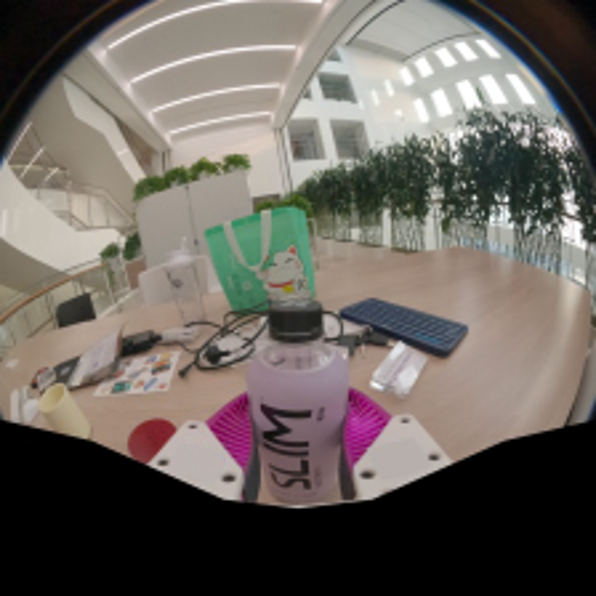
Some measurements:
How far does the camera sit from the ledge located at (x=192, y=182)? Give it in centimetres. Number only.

247.5

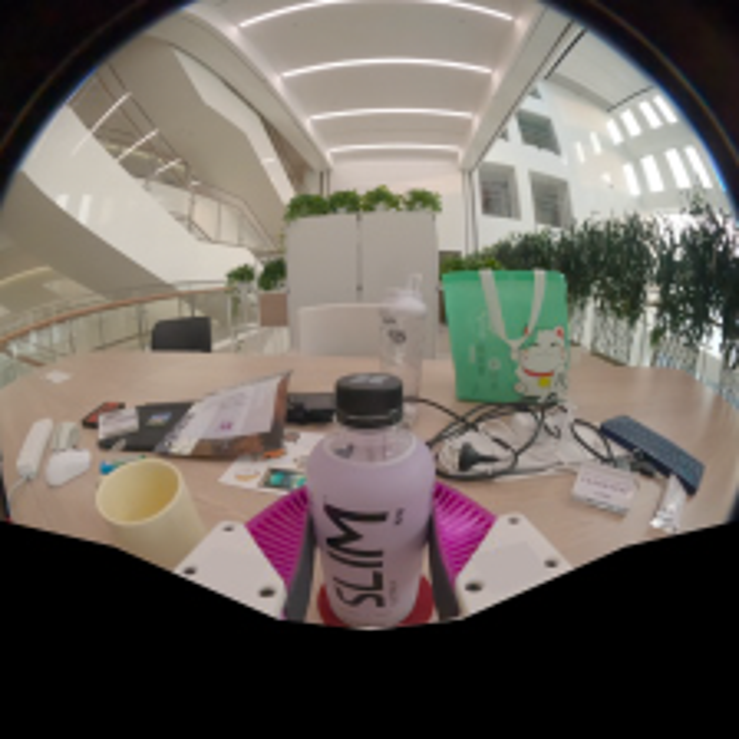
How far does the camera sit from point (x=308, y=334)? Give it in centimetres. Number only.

100.7

